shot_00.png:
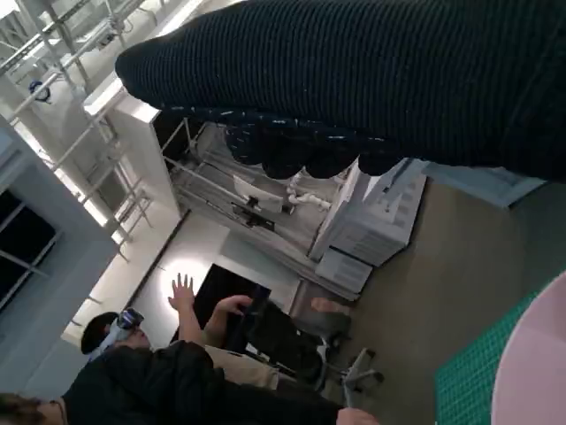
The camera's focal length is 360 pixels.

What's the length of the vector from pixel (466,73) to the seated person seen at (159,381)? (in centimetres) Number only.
80

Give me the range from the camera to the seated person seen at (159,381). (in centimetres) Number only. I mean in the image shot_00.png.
72

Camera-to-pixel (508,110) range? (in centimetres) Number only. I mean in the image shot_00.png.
6

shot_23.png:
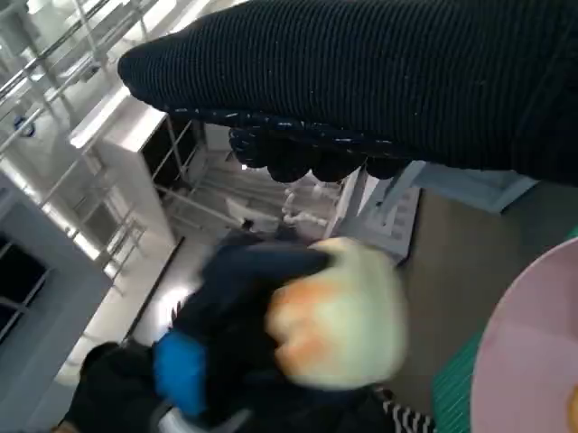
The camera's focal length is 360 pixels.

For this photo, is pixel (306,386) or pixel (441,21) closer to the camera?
pixel (441,21)

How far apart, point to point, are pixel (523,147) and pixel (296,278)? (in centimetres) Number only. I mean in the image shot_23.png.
11

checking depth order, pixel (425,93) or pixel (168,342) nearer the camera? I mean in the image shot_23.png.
pixel (425,93)

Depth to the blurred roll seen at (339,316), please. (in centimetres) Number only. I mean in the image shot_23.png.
14

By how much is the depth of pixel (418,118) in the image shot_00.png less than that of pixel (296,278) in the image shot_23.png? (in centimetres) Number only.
8

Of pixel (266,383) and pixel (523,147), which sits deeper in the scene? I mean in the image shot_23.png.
pixel (266,383)

